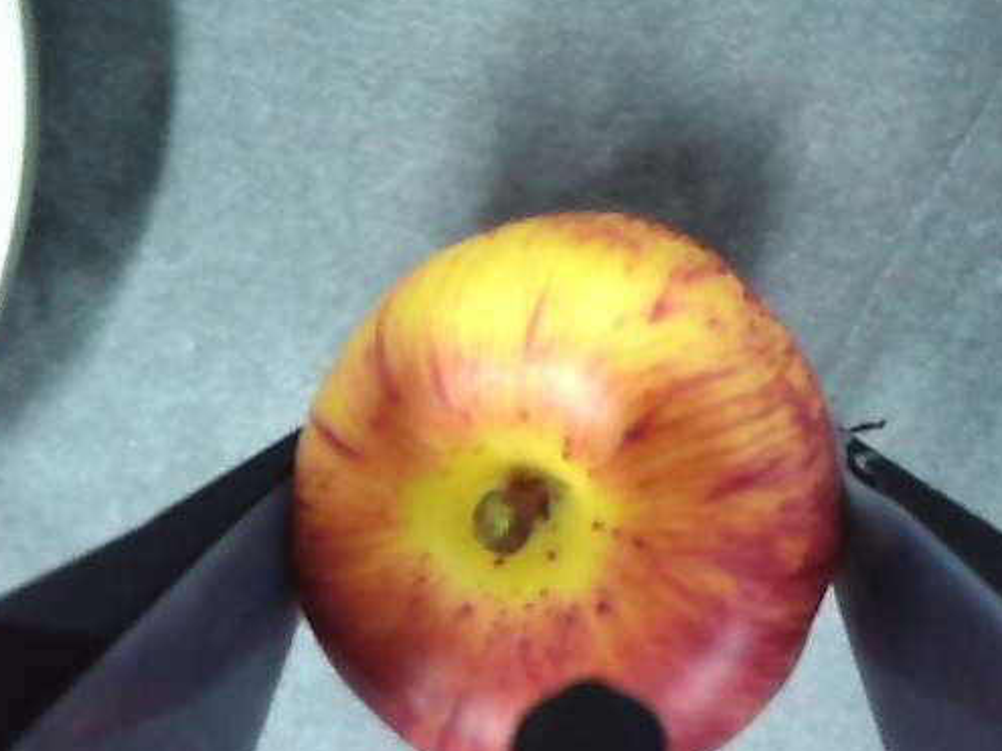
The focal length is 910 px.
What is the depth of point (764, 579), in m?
0.096
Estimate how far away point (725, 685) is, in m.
0.096
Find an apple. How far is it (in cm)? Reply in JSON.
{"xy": [565, 474], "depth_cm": 9.8}
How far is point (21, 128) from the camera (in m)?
0.145
